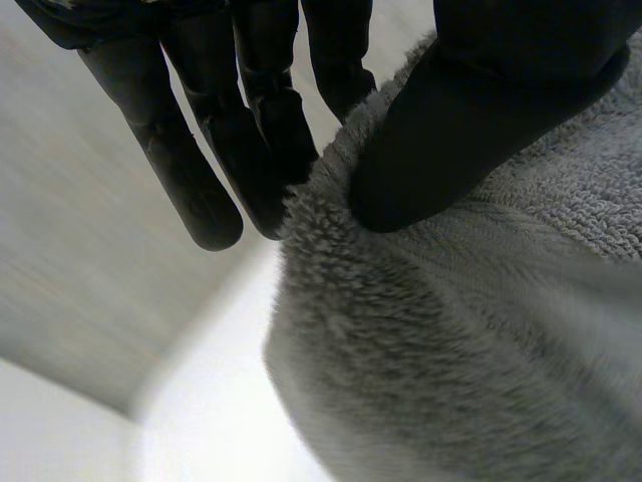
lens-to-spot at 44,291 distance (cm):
51.6
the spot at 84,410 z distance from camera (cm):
52.7
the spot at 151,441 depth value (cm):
53.1
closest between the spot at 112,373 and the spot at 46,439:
spot at 46,439
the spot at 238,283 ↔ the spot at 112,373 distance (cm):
21.9
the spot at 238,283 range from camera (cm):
62.4
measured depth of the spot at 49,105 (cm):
48.4
